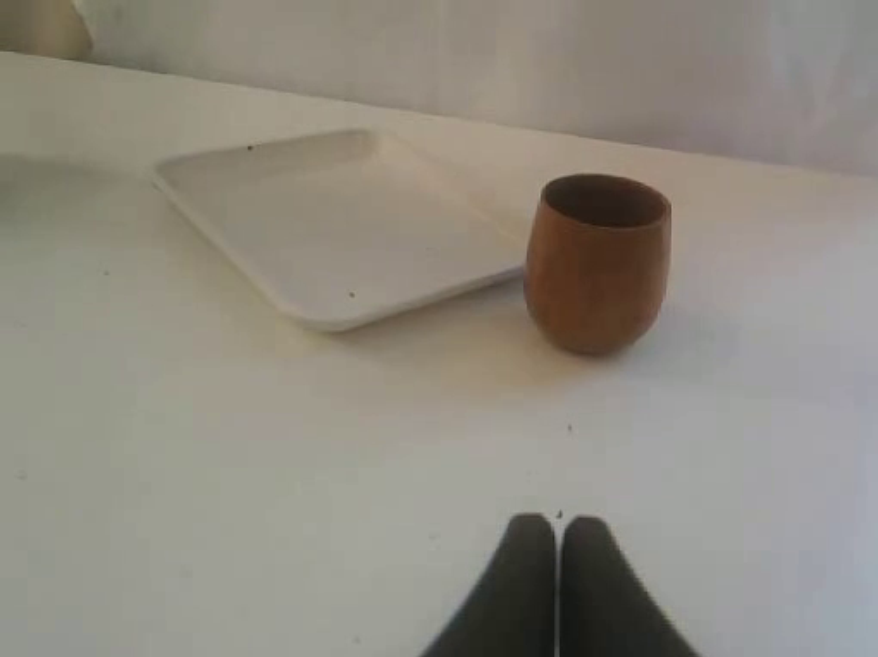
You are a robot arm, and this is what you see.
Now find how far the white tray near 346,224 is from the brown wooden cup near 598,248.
21 cm
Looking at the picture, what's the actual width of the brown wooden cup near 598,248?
7 cm
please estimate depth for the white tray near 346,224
54 cm
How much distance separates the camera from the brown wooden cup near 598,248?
40 cm
